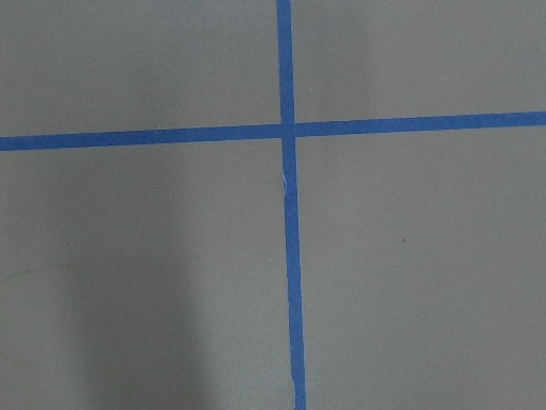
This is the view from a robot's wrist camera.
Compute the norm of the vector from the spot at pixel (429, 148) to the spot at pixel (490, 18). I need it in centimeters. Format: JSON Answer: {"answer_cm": 10.4}
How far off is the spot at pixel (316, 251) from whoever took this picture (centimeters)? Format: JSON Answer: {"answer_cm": 36.6}
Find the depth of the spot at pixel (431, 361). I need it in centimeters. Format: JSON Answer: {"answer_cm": 37.5}
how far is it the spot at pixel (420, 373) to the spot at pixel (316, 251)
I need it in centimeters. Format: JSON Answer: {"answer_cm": 12.2}
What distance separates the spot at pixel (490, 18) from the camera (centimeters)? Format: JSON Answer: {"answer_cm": 36.5}
